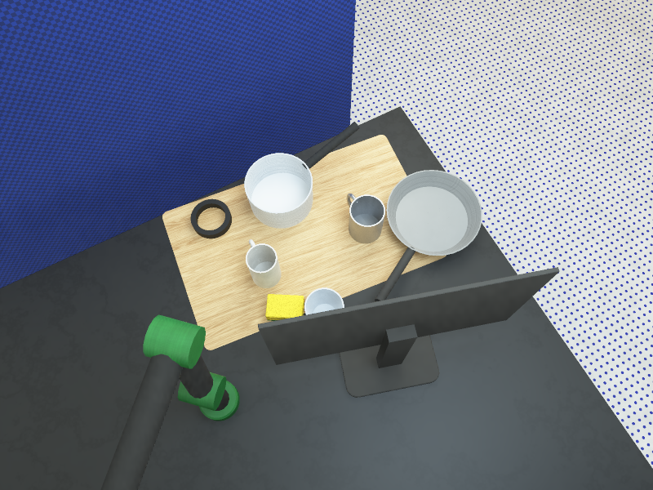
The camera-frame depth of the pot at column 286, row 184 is 1.51 m.
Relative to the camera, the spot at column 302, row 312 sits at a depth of 1.34 m.
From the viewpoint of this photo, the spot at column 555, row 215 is 2.17 m away.
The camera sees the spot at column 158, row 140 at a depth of 1.69 m.
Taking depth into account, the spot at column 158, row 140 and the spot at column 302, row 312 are 0.73 m apart.
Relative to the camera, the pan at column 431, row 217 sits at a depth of 1.46 m.
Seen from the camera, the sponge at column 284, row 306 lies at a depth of 1.34 m.
